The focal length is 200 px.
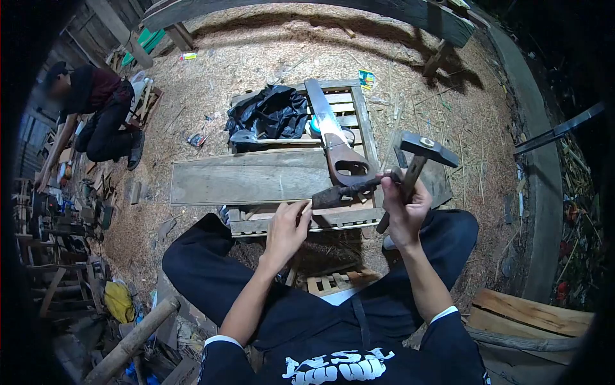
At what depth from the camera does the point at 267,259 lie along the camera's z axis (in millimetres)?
361

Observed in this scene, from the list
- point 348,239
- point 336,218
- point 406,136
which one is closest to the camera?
point 406,136

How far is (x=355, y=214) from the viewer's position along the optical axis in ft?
1.521

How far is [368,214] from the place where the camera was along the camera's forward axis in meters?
0.461

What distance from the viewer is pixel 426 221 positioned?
0.431 m

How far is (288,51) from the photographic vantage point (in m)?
0.951

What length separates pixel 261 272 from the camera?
0.353m

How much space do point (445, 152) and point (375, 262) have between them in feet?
2.458

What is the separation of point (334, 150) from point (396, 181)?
0.241m

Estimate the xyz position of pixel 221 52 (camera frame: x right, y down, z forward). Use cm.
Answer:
(-65.7, -102.3, 99.3)

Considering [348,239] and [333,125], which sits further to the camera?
[348,239]

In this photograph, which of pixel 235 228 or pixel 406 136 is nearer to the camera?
pixel 406 136

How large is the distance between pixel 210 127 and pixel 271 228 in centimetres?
82.3

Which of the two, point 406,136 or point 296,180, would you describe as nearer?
point 406,136

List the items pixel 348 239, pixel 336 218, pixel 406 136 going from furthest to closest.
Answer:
1. pixel 348 239
2. pixel 336 218
3. pixel 406 136

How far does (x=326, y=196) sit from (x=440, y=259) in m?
0.281

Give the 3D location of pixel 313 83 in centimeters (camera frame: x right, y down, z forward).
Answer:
(-0.4, -32.6, 49.5)

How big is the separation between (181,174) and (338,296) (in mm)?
567

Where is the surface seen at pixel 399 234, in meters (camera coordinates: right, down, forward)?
(0.125, 0.054, 0.271)

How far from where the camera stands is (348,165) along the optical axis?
46.9 cm

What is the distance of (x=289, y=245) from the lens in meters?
0.369

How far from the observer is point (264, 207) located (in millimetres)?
498

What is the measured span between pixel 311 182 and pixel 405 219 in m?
0.257
